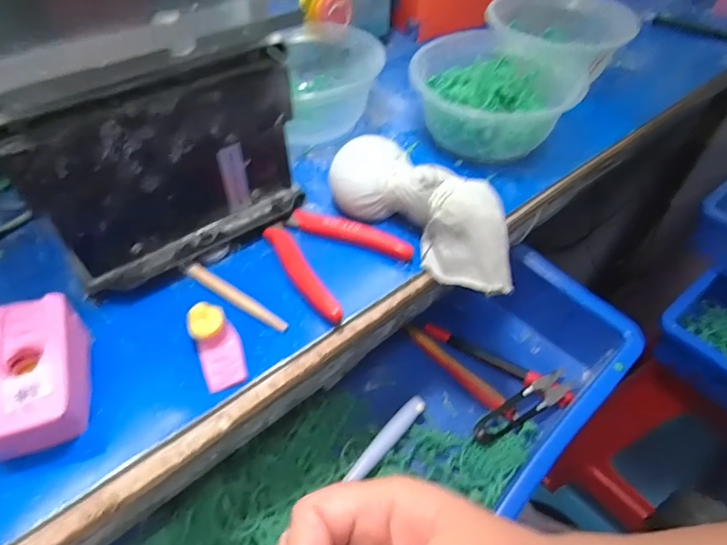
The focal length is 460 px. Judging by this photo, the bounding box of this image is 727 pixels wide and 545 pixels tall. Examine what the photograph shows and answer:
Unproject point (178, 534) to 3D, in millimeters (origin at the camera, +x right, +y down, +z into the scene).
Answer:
(-127, 179, 314)

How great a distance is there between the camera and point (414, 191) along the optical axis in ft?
0.997

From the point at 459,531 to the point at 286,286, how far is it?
0.181 m

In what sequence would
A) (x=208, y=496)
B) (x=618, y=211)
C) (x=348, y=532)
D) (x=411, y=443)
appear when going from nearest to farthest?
(x=348, y=532)
(x=208, y=496)
(x=411, y=443)
(x=618, y=211)

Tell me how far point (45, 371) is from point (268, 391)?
11.1 cm

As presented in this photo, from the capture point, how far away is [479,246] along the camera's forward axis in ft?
0.973

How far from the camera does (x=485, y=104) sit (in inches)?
13.67

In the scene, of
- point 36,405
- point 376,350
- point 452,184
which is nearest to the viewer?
point 36,405

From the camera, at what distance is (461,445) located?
37.4cm

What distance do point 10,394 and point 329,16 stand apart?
0.390 metres

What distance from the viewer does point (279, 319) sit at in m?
0.279

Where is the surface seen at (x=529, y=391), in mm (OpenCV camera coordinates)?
(142, 102, 393)

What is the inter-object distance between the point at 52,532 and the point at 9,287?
6.74 inches

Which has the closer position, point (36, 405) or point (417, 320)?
point (36, 405)

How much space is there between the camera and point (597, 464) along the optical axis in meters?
0.773

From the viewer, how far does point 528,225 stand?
38.9cm

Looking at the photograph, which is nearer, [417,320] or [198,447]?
[198,447]

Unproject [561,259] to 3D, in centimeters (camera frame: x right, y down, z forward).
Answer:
(43.5, -2.8, 100.9)

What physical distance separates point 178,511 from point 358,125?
1.130 ft

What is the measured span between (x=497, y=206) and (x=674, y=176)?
0.675 m

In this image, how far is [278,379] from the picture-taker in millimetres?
263

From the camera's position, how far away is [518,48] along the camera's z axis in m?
0.393

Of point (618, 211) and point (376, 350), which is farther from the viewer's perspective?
point (618, 211)
